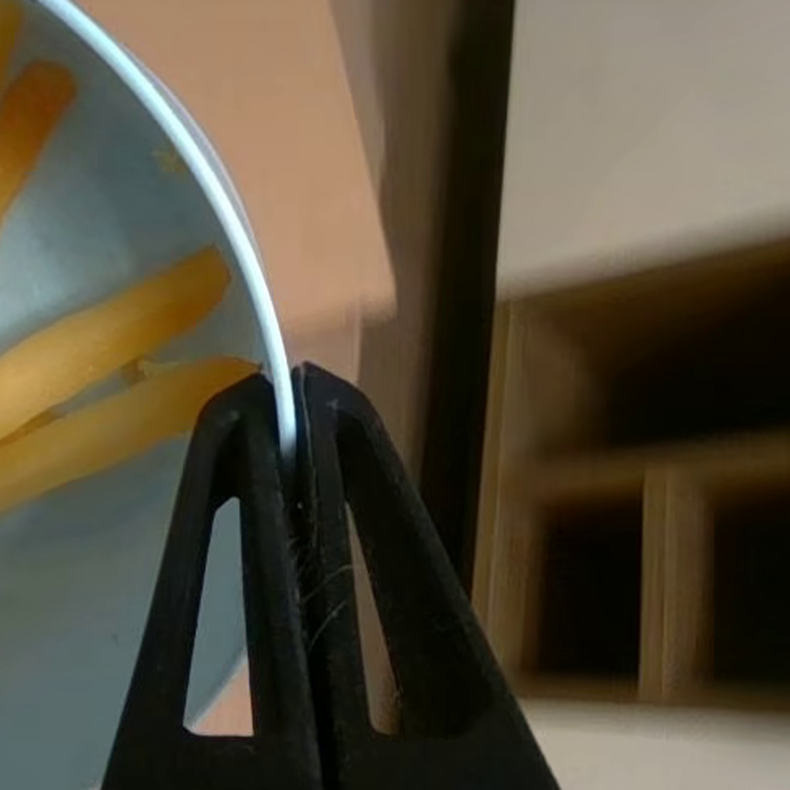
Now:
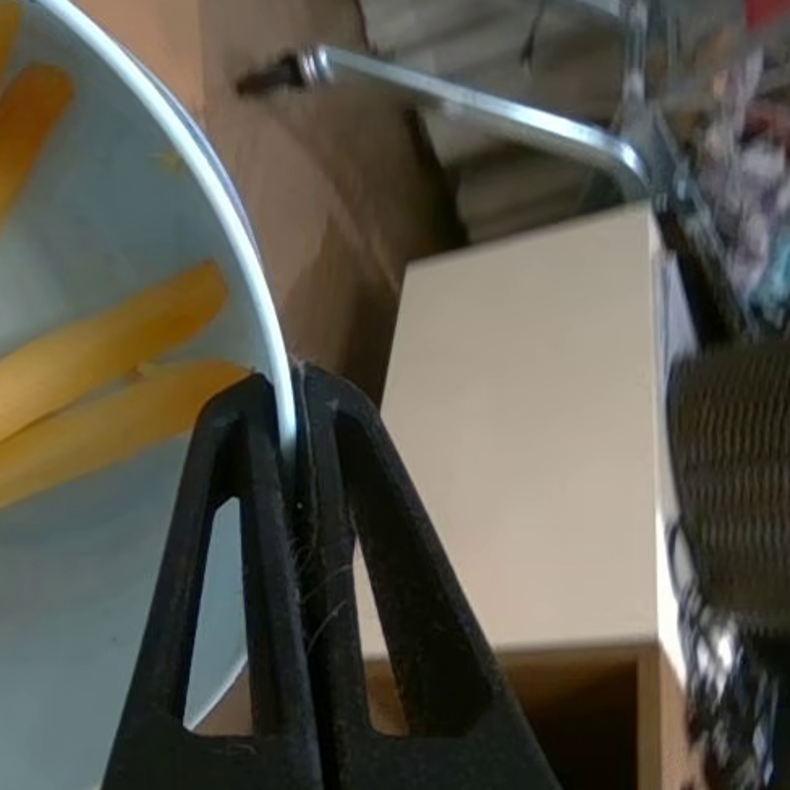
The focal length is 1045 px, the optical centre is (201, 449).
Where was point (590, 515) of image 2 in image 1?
[781, 80]
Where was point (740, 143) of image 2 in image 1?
out of view
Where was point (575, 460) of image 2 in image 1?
[760, 17]
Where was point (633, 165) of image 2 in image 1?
out of view
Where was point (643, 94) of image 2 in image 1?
out of view
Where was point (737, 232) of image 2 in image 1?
out of view
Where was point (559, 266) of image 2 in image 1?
out of view
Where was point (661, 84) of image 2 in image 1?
out of view
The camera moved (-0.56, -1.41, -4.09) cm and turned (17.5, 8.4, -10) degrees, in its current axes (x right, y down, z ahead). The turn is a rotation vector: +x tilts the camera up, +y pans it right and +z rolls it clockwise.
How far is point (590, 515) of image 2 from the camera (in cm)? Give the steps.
In image 1: (781, 80)
Lens distortion: small
Without the rotation = (781, 80) rotated by (-17.5, -8.4, 10) degrees = (597, 506)
Disparity in y = 506 - 515 = -9 px, too small to triangulate
Depth ≈ 94.5 cm
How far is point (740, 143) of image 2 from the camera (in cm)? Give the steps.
In image 1: out of view, so can't triangulate
Depth ≈ 108.3 cm
